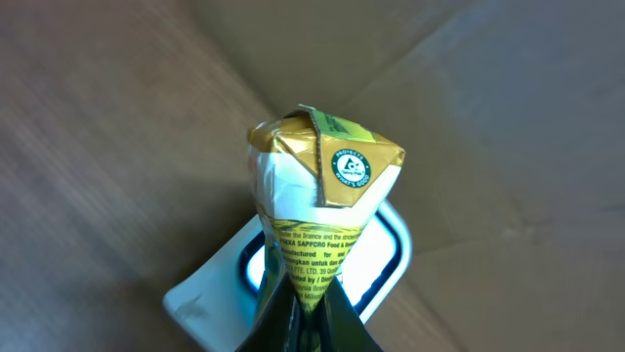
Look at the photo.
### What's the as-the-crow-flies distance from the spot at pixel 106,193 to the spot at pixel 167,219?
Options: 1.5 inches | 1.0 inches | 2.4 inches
1.5 inches

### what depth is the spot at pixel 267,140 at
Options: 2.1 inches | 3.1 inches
3.1 inches

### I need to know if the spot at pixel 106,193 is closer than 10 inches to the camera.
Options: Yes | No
Yes

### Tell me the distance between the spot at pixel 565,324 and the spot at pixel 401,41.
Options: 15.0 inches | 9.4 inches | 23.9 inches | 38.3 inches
9.4 inches

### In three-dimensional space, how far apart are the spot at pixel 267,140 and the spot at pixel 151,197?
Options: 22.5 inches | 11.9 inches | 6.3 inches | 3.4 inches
6.3 inches

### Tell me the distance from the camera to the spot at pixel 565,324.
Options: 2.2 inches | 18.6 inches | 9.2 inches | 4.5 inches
9.2 inches

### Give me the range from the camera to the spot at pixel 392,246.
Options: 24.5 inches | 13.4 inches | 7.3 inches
7.3 inches

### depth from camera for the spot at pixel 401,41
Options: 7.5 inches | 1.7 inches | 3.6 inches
7.5 inches

